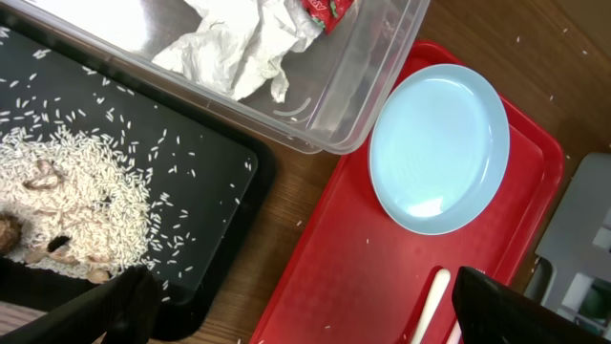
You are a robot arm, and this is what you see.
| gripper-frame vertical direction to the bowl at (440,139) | down |
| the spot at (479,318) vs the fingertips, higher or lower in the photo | lower |
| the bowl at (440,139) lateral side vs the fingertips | right |
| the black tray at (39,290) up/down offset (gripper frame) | down: 0.124m |
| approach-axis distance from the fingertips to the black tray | 0.112m |
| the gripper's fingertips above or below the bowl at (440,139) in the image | below |
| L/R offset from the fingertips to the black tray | left: 0.217m |
